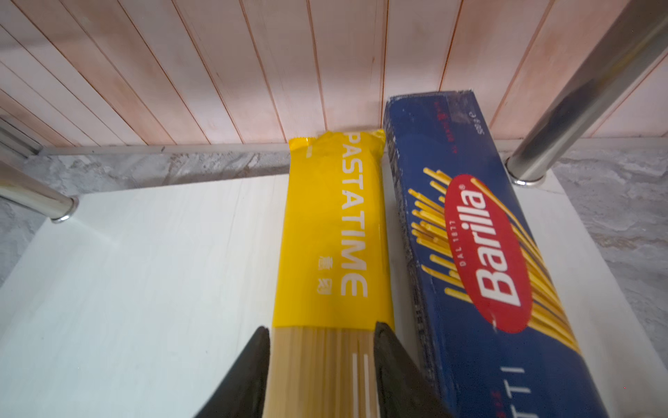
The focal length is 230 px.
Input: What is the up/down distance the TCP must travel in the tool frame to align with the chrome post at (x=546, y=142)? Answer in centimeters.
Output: 5.2 up
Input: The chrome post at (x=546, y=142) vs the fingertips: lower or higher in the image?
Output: higher
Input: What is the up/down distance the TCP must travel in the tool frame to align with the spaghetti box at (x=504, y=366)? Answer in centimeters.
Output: 1.7 down
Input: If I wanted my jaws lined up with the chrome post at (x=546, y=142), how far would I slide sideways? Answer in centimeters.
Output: 15.5 right
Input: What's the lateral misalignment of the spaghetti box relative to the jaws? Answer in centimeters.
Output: 8.3 right
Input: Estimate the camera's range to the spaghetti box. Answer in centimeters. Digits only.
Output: 10.2
